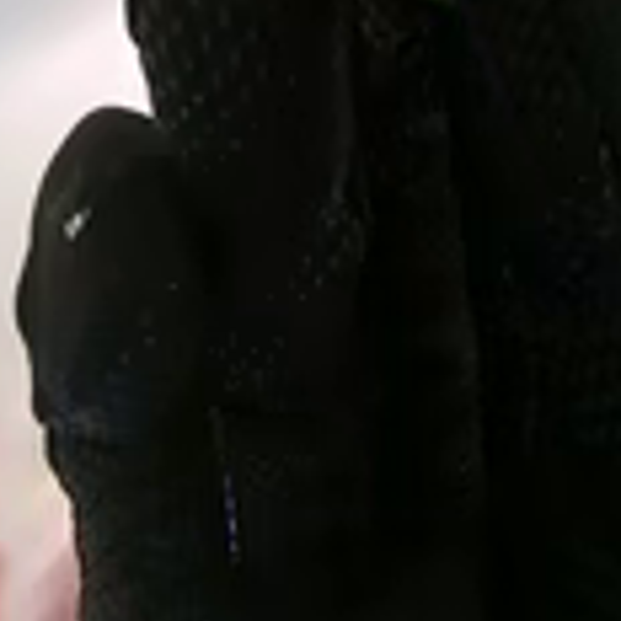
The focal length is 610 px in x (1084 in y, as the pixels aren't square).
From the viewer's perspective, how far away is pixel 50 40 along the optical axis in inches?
5.73

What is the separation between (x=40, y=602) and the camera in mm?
269

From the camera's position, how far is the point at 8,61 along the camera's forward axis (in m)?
0.138

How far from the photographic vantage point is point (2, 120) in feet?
0.476

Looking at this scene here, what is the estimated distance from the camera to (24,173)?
15.8cm

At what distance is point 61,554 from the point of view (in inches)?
10.56

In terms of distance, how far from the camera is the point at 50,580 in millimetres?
270
